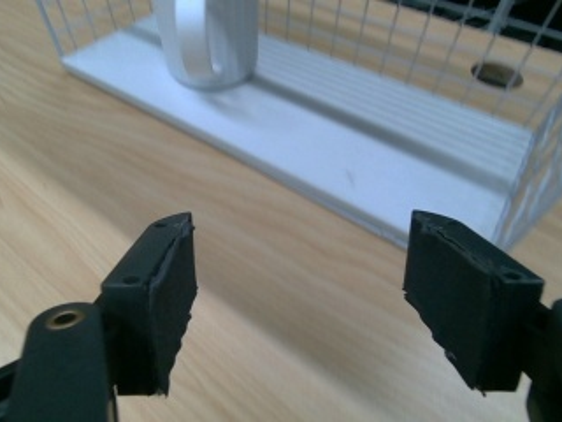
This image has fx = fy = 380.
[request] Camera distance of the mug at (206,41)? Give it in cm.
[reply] It's roughly 24.5 cm from the lens.
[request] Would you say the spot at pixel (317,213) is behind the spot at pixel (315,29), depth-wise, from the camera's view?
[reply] No.
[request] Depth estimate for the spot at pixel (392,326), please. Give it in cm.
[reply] Its depth is about 21.9 cm.
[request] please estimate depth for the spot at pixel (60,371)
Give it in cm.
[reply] Around 5.1 cm.
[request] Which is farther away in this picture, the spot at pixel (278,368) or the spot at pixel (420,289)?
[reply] My answer is the spot at pixel (278,368).
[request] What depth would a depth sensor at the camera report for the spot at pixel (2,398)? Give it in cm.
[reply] Roughly 5.9 cm from the viewpoint.
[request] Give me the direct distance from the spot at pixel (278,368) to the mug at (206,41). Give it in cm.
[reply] About 20.3 cm.
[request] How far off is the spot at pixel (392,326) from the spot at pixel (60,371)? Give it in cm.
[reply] Around 19.7 cm, point to point.
